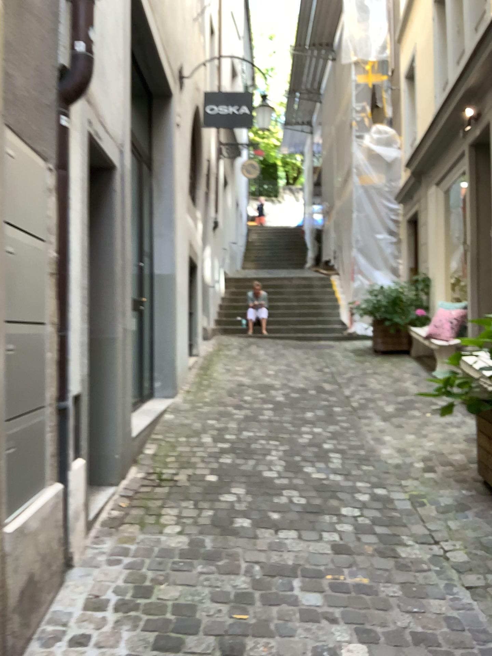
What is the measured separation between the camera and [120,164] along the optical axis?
136 inches

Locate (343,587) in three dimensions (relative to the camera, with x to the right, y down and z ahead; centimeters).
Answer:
(40, 109, 230)

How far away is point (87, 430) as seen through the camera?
3264mm

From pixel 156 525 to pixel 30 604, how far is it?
37.1 inches

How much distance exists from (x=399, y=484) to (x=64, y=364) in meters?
2.20

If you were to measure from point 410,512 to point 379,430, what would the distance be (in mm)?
1531

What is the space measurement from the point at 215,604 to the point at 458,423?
10.1ft

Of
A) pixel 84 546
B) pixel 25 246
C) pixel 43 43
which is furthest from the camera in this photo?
pixel 84 546

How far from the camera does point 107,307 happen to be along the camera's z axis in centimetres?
343

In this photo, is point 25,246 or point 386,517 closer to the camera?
point 25,246

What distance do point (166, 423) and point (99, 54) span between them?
278 centimetres

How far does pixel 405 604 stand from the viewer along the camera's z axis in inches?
86.6

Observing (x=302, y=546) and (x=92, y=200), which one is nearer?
(x=302, y=546)

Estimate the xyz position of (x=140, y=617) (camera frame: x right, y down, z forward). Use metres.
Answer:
(-0.39, 1.08, 2.04)

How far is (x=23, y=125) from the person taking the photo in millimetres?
1930

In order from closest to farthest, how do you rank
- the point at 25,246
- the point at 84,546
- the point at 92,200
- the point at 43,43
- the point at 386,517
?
the point at 25,246 < the point at 43,43 < the point at 84,546 < the point at 386,517 < the point at 92,200

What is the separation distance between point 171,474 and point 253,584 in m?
1.32

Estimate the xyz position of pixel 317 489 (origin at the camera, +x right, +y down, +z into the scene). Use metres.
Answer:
(0.43, 0.99, 3.34)

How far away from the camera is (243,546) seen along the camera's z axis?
2.62 metres

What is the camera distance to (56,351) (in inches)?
89.0

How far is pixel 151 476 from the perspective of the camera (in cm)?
346

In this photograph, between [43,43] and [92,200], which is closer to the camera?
[43,43]

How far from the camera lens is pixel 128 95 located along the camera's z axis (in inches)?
142
